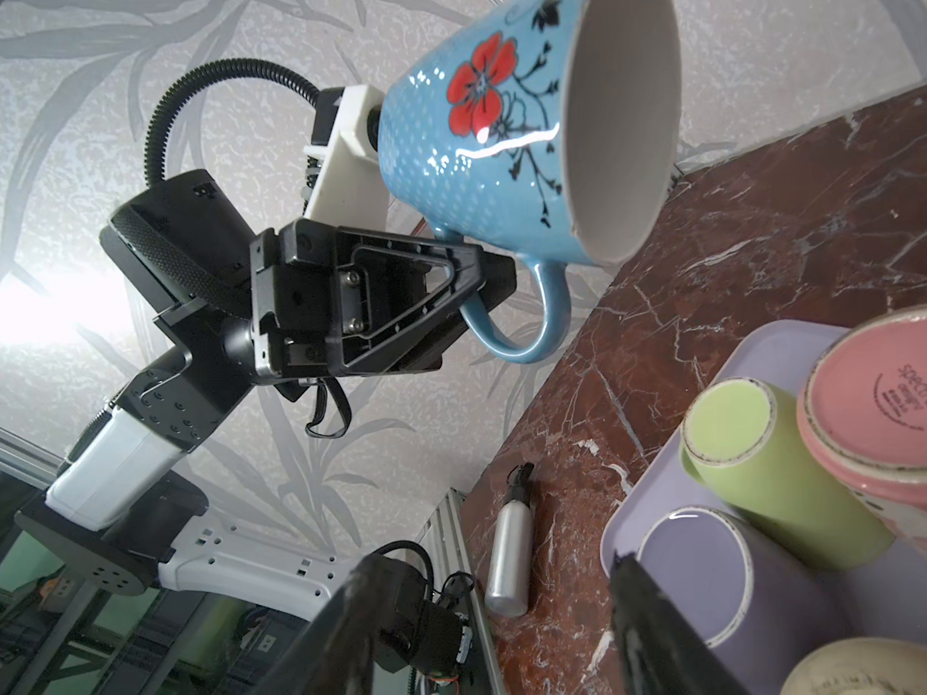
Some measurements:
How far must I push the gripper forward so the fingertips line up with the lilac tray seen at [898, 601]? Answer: 67 mm or so.
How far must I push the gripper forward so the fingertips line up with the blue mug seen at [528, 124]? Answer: 56 mm or so.
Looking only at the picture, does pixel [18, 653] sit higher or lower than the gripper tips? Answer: Pixel [18, 653] is lower in the picture.
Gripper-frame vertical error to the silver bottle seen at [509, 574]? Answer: You'd move 319 mm down.
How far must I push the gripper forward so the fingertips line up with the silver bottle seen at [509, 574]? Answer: 223 mm or so.
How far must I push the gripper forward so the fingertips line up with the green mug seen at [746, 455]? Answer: 104 mm or so.
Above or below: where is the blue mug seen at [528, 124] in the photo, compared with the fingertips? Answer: The blue mug seen at [528, 124] appears above the fingertips in the photo.
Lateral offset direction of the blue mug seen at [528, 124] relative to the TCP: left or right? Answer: My answer: right.
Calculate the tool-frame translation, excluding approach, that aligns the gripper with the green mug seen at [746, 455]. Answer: It's 141 mm right and 58 mm down in the gripper's frame.
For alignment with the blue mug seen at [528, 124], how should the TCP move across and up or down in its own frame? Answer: The sideways and vertical offset from the gripper's axis to the blue mug seen at [528, 124] is 11 mm right and 90 mm up.
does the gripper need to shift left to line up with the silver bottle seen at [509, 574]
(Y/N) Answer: N
